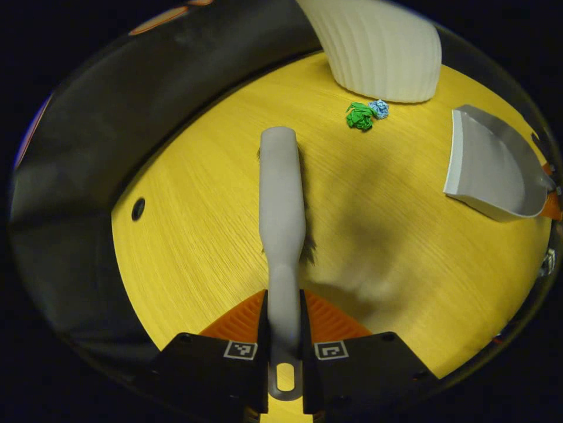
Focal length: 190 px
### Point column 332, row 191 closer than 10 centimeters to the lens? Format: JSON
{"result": false}

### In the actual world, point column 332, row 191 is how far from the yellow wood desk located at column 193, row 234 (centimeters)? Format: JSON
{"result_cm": 17.6}

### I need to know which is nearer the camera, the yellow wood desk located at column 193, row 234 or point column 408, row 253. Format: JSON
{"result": "point column 408, row 253"}

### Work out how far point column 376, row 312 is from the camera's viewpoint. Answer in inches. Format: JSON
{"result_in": 5.0}

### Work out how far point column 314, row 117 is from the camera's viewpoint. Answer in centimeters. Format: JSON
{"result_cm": 23.5}

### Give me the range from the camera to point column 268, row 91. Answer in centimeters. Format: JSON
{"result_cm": 29.4}

